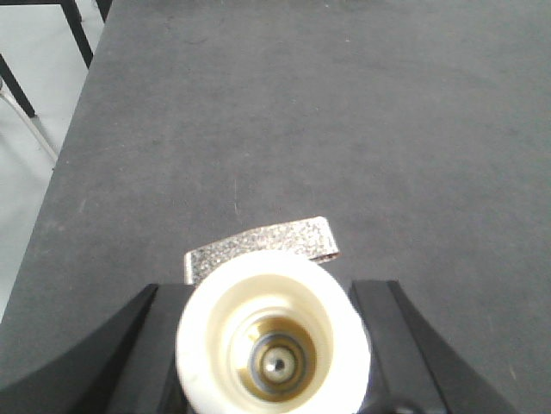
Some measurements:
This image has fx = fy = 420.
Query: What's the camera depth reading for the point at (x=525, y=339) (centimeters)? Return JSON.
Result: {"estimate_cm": 37.3}
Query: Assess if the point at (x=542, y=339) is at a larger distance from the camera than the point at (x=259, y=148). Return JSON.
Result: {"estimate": false}
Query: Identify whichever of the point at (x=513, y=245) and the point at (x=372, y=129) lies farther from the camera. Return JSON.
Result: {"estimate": "point at (x=372, y=129)"}
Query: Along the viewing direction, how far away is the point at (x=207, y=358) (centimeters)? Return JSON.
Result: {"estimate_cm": 8.9}
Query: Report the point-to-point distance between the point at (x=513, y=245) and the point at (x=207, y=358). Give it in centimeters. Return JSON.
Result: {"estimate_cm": 44.1}
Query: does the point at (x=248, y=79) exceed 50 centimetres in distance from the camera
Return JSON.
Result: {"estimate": true}
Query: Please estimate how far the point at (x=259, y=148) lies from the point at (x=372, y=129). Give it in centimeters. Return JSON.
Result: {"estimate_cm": 15.3}
